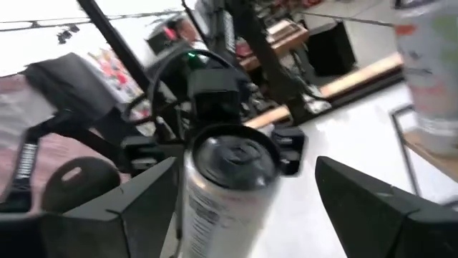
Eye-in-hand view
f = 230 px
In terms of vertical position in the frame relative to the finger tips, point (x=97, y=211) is further down.
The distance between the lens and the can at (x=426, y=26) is 173 millimetres.
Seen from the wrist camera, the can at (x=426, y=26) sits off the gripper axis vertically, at 67 millimetres up.
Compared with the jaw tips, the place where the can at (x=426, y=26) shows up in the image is higher.
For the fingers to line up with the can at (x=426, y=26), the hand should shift 139 millimetres right.
